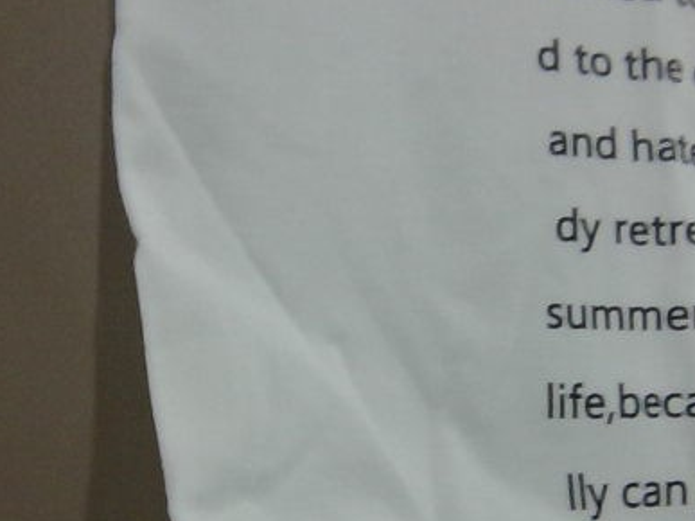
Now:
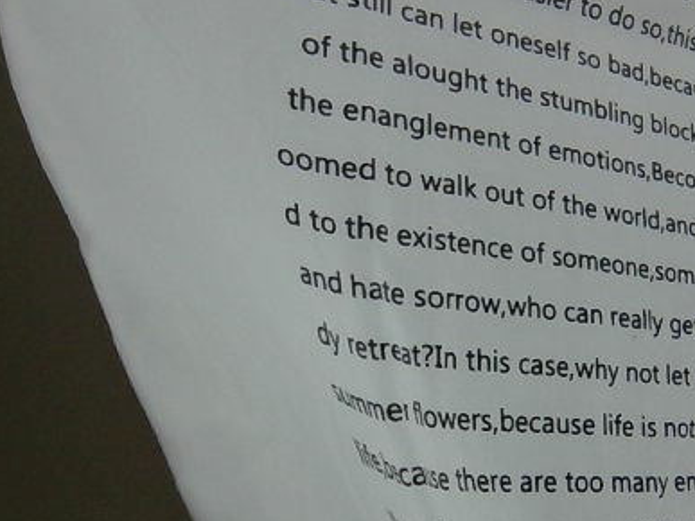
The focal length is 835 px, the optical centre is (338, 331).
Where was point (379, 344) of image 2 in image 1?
[675, 220]
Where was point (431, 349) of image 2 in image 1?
out of view
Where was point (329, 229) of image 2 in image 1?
[601, 70]
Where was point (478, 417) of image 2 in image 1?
out of view
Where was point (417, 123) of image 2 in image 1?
out of view
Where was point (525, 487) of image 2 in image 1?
out of view
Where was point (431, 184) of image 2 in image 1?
out of view
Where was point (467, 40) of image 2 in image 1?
out of view
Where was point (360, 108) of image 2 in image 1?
out of view
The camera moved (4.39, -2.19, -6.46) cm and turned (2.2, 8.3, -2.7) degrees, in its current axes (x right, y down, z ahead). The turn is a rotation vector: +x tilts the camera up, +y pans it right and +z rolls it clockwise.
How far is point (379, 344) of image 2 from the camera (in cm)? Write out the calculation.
Same point in image 1: (675, 220)
Lens distortion: small
Without the rotation = (675, 220) rotated by (-2.2, -8.3, 2.7) degrees = (544, 269)
Parallax in x = 544 − 379 = 165 px
Pixels from centre = 544 − 338 = 206 px
Depth = (focal length × move right − pixels from centre × move ahead) ÷ parallax = (835 × 4.39 − 206 × (-6.46)) ÷ 165 = (3665.65 − (-1330.76)) ÷ 165 = 4996.41 ÷ 165 = 30.3 cm
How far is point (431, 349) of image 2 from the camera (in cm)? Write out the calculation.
Same point in image 1: out of view, so can't triangulate
Depth by eye ≈ 31.1 cm
